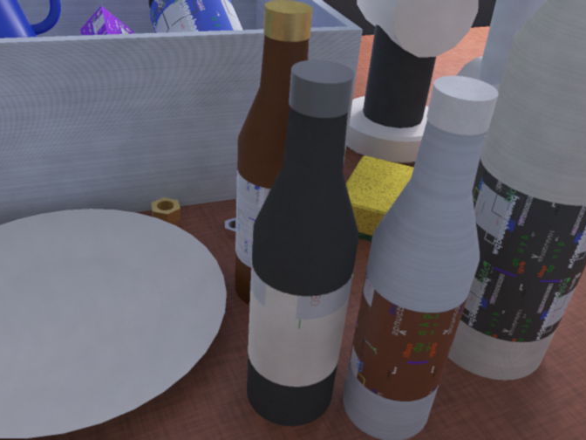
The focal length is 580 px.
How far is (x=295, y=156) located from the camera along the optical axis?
28.8 cm

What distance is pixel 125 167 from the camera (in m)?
0.54

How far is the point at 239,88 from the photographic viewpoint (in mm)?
533

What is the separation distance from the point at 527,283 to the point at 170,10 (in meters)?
0.42

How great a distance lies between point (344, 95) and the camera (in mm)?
270

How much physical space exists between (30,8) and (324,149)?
573 mm

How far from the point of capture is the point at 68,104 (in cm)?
48.7

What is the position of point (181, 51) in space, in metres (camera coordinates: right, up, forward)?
(-0.094, 0.143, 0.495)

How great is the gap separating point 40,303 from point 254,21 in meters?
0.51

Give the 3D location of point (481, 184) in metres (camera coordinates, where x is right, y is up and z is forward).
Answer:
(0.122, 0.023, 0.373)

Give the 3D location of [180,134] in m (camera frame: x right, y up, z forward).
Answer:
(-0.103, 0.079, 0.538)

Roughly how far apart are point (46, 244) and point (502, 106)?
38.3 centimetres

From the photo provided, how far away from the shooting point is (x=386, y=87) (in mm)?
665

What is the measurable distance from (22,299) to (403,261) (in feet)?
1.02

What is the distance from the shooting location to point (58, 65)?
467 millimetres

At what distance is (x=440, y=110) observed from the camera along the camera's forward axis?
0.880 ft

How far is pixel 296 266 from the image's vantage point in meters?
0.31
